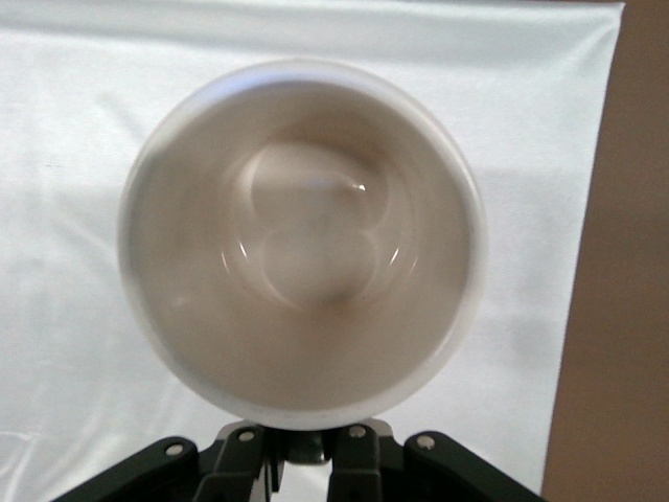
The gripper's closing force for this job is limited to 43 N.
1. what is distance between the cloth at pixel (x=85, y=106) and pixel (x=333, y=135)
22.7 cm.
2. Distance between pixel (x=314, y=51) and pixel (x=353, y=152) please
15.1 cm.
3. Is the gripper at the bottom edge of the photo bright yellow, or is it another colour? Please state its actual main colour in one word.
Black
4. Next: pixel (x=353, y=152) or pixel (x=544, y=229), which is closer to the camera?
Pixel (x=353, y=152).
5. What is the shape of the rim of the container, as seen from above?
Approximately circular.
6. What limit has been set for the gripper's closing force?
The gripper's closing force is limited to 43 N.
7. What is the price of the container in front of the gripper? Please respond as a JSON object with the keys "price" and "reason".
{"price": null, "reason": "The price cannot be determined from the photo."}
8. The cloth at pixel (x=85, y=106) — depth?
28.4 cm.
